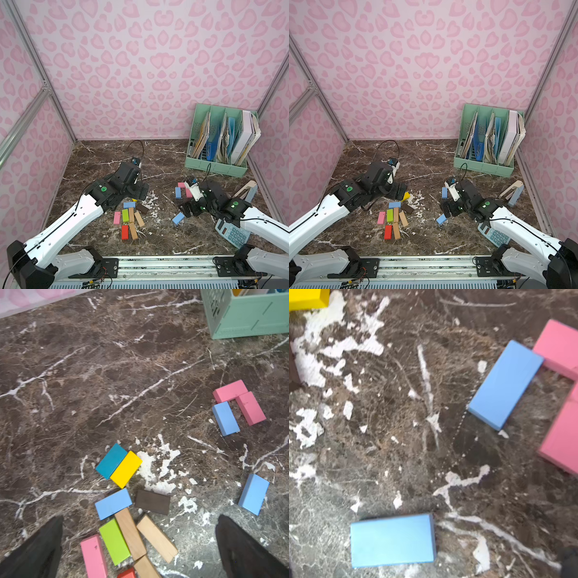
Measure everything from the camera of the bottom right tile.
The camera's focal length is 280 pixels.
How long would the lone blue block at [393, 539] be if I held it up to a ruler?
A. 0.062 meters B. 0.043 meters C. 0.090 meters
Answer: A
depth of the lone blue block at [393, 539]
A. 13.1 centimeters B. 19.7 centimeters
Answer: B
